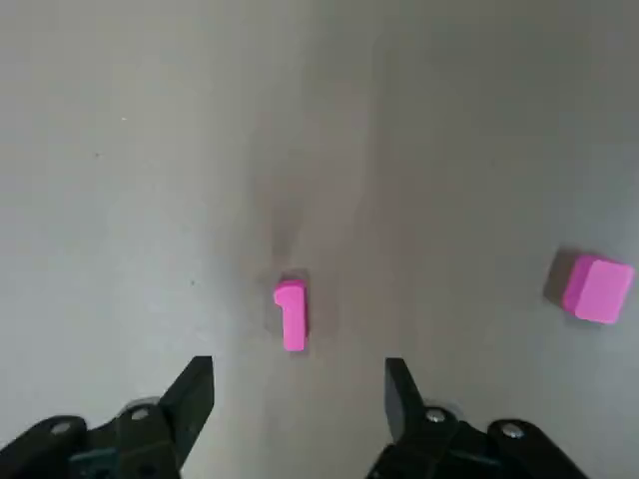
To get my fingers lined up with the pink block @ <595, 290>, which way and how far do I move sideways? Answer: About 15 centimeters right, I think.
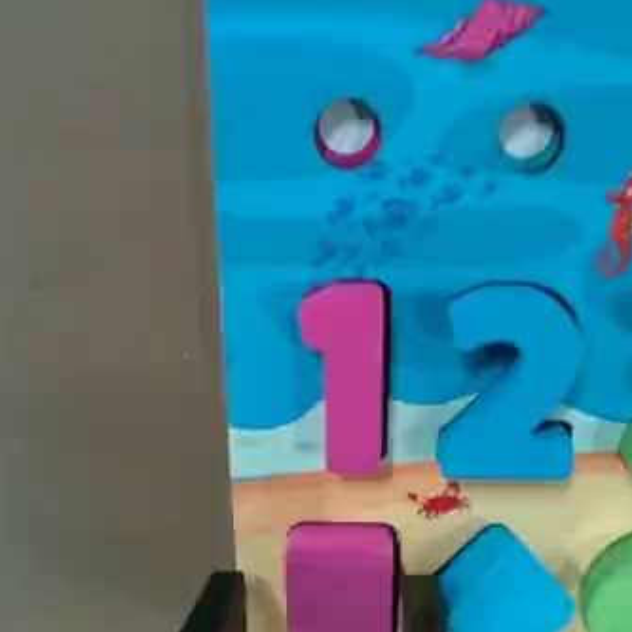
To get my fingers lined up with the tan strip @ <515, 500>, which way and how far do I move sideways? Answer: About 4 centimeters right, I think.
